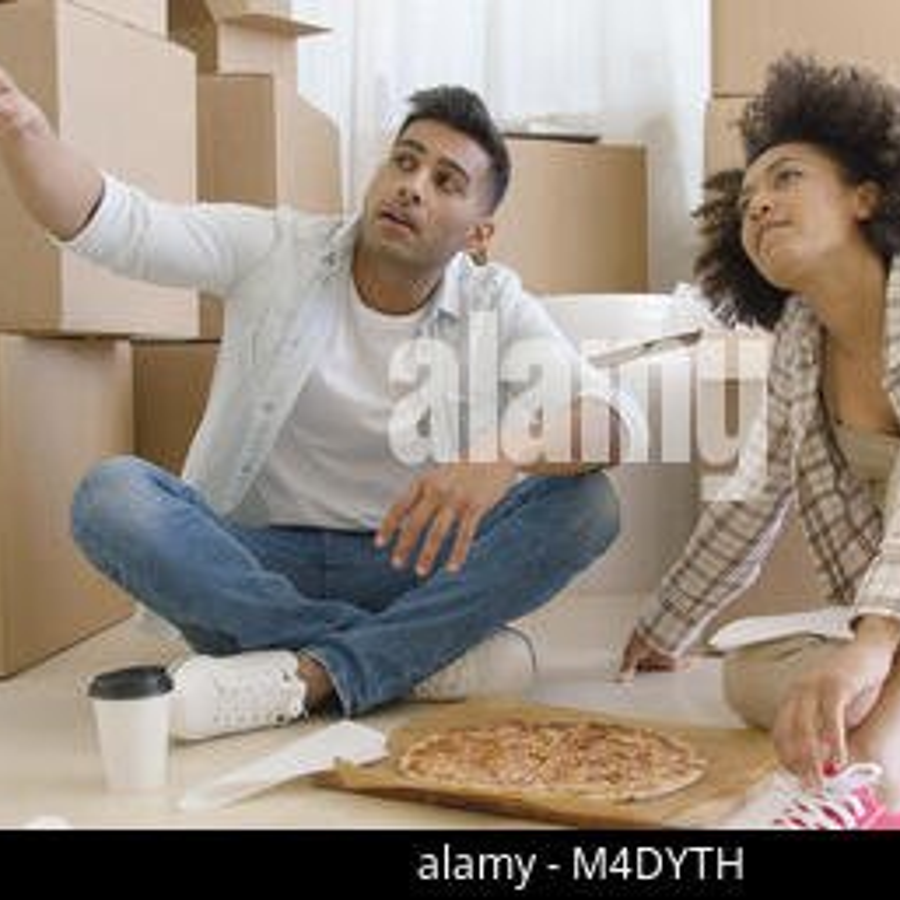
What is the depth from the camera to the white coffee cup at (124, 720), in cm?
121.3
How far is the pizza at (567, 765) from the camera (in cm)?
124.3
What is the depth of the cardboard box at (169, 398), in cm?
220.5
